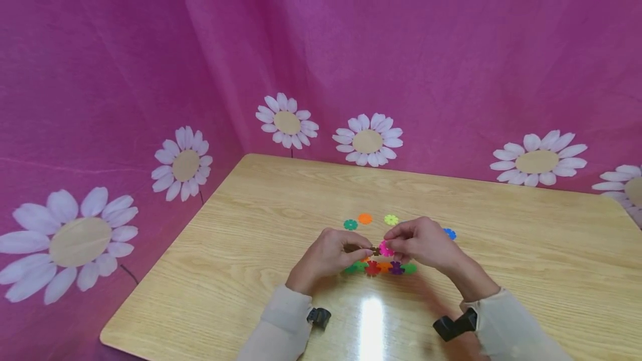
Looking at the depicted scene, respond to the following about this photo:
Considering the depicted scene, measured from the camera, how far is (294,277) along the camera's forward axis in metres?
0.40

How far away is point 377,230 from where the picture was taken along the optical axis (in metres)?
0.57

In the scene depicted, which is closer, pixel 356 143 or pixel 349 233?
pixel 349 233

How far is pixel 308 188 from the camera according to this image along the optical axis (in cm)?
69.2

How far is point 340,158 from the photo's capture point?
74.9 centimetres

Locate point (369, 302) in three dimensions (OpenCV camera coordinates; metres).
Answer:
(0.096, 0.246, 0.457)

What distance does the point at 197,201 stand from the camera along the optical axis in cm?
61.8

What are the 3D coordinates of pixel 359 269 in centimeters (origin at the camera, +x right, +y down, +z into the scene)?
(8.5, 19.6, 49.8)

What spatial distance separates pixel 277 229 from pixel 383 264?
0.25 m

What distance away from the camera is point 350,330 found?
1.392 feet

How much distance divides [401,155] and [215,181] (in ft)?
1.68

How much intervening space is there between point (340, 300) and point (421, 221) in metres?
0.22

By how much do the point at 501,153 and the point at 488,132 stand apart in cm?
7.4

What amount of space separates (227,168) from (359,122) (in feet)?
1.31

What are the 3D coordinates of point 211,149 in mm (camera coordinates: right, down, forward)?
(-264, -86, 631)

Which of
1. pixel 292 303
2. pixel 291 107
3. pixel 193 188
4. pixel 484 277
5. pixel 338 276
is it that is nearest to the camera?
pixel 484 277

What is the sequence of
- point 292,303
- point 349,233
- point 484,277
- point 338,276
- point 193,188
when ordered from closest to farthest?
point 484,277, point 292,303, point 349,233, point 338,276, point 193,188

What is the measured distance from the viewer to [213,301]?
1.552ft

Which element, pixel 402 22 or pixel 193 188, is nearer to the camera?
pixel 402 22

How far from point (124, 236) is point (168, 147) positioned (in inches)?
7.35

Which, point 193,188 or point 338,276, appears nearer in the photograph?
point 338,276

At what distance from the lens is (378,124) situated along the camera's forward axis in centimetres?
63.3

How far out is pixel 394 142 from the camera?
658 millimetres
